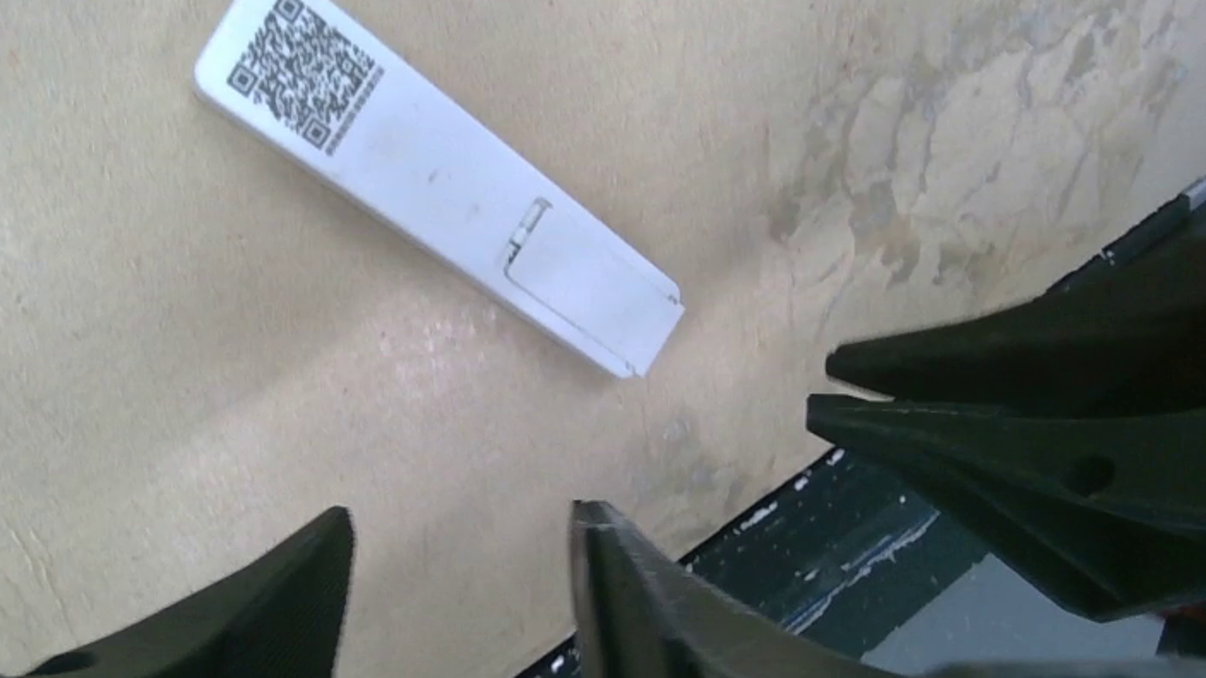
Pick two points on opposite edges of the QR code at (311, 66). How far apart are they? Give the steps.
Actual size ≈ 2.5 cm
Opposite edges: (276, 117), (337, 30)
Apparent size = √((337 − 276)² + (117 − 30)²) = 106 px
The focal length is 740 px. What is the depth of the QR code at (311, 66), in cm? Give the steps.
Depth = focal length × actual size ÷ apparent size = 740 × 2.5 ÷ 106 = 17.5 cm
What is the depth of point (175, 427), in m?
0.202
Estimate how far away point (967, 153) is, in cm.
29.9
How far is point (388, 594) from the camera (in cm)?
24.5
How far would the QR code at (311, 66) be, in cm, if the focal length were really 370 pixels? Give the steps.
Depth = focal length × actual size ÷ apparent size = 370 × 2.5 ÷ 106 = 8.7 cm
